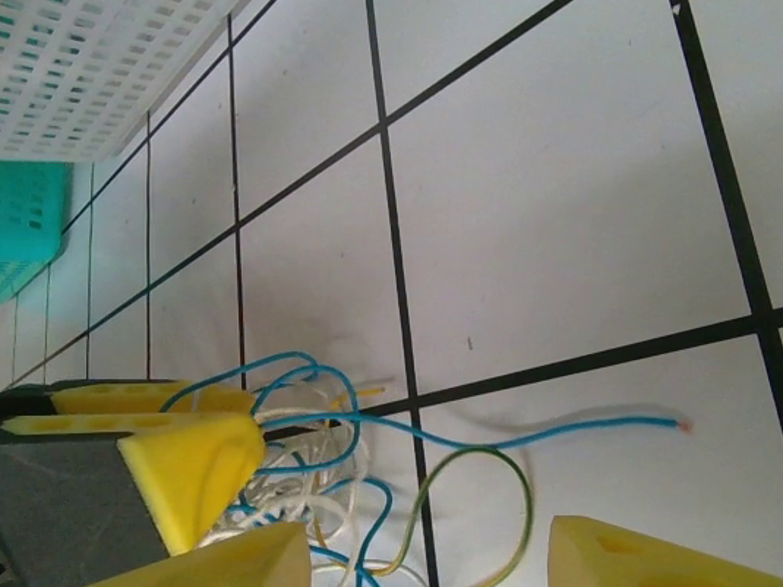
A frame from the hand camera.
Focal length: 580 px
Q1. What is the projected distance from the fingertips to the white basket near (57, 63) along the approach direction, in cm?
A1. 23.9cm in the pointing direction.

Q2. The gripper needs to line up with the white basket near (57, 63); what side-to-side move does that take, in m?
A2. I'd say 0.176m to the left.

